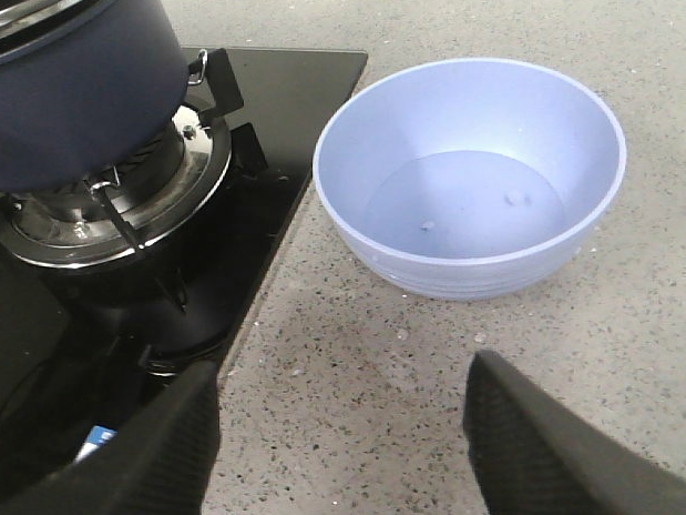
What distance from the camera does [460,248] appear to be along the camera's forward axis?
1.017 feet

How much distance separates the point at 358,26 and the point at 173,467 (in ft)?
1.572

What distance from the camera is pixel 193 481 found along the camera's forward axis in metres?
0.095

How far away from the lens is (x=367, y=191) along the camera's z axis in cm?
32.6

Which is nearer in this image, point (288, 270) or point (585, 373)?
point (585, 373)

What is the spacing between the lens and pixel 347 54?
0.461 m

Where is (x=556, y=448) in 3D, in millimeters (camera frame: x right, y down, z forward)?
(30, 27, 77)

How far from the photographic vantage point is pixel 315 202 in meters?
0.363

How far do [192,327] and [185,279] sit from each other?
0.122ft

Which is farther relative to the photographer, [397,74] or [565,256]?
[397,74]

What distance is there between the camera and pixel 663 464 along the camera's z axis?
232 millimetres

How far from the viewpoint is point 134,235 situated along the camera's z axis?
337 millimetres

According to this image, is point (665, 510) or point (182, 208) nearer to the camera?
point (665, 510)

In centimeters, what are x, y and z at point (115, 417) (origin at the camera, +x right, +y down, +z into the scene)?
(-11.7, 8.2, 28.3)

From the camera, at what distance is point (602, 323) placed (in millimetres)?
275

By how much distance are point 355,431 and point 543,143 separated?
187mm

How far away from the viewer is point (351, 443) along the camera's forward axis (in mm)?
258

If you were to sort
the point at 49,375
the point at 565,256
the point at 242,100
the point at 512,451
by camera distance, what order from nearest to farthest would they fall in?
1. the point at 512,451
2. the point at 565,256
3. the point at 49,375
4. the point at 242,100

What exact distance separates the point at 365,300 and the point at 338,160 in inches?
3.15

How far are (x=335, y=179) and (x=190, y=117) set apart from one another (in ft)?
0.581

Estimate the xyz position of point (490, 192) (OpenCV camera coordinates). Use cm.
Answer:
(8.9, -3.9, 32.6)

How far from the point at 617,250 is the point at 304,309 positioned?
177 mm

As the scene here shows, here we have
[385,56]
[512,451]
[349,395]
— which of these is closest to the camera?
[512,451]
